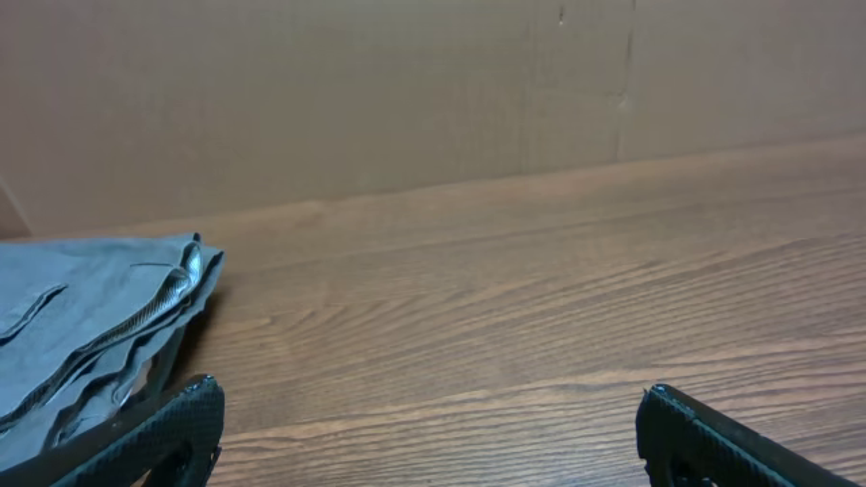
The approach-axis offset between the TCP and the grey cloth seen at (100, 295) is 7.3 inches.
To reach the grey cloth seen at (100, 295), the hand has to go left.
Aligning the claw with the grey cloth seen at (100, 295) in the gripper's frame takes 9.2 inches to the left and 3.7 inches down.
